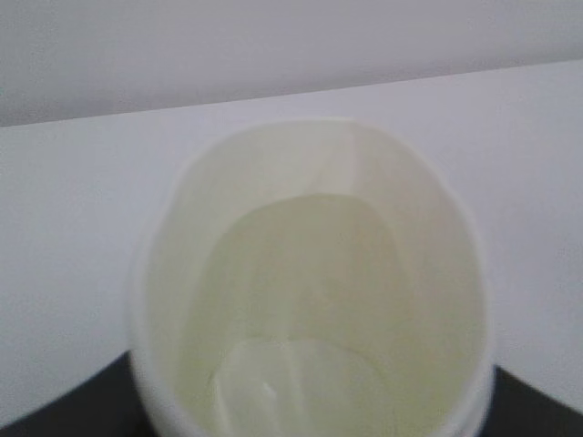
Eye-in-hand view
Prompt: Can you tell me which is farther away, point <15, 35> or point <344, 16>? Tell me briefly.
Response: Point <344, 16> is farther.

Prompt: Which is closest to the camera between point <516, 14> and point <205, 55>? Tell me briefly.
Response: I'd say point <205, 55>.

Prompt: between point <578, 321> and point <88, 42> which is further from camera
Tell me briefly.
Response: Point <88, 42> lies farther out.

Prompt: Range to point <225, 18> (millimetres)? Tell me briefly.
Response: Looks like 270 millimeters.

